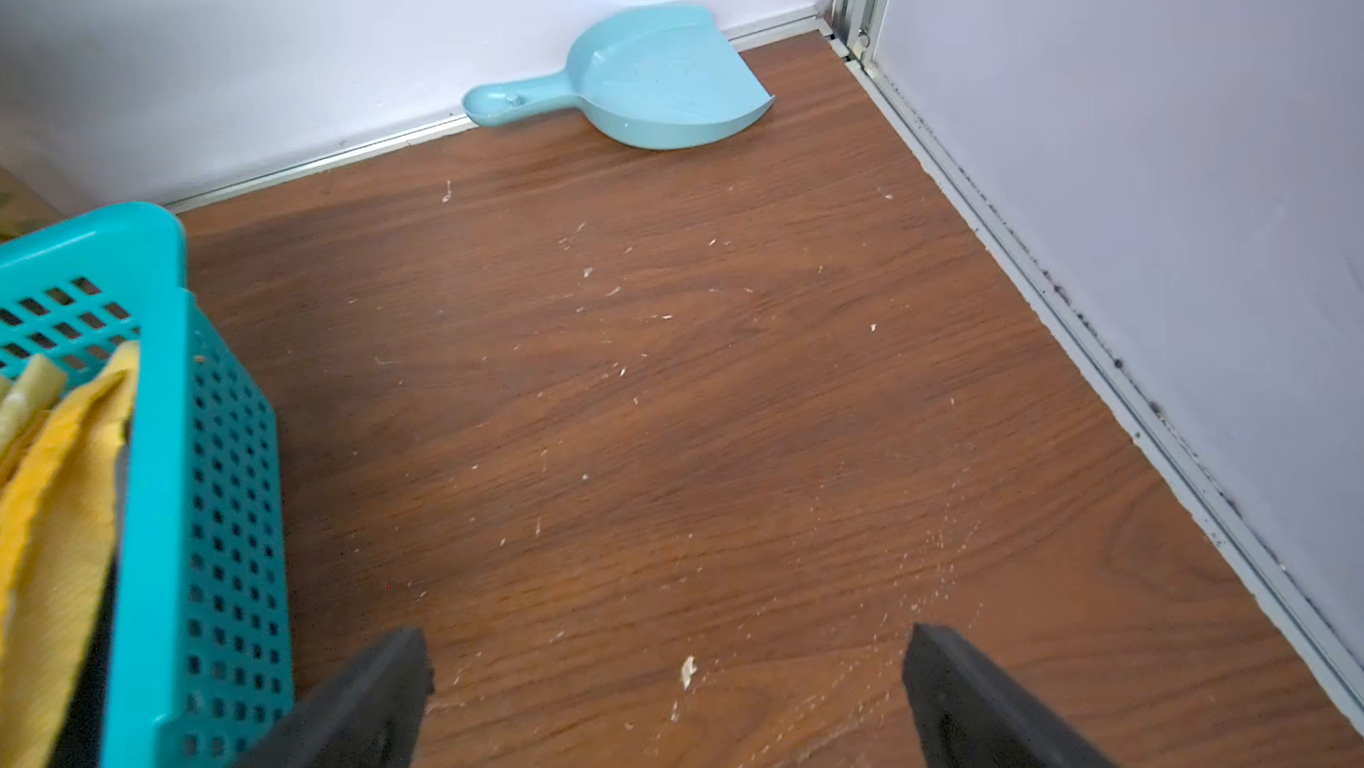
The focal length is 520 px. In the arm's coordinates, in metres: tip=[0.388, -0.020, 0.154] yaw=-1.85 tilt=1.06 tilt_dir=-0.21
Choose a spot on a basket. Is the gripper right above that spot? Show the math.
Basket: at (76, 288)
Going straight down, the gripper lands at: (671, 701)
Offset right in the picture ≈ -0.246 m
Offset up in the picture ≈ 0.135 m
Picture right, in the arm's axes = (cos(yaw), sin(yaw)) = (cos(-1.85), sin(-1.85)) = (-0.276, -0.961)
Picture up, in the arm's axes = (-sin(yaw), cos(yaw)) = (0.961, -0.276)
Move = offset right * picture right + offset up * picture up = -0.246 * (-0.276, -0.961) + 0.135 * (0.961, -0.276) = (0.198, 0.199) m
Goal = tip + move = (0.388, -0.020) + (0.198, 0.199) = (0.586, 0.179) m
Distance to move = sqrt(0.198^2 + 0.199^2) = 0.281 m
Lined up (within 0.02 m)? 0.281 >= 0.02, so no
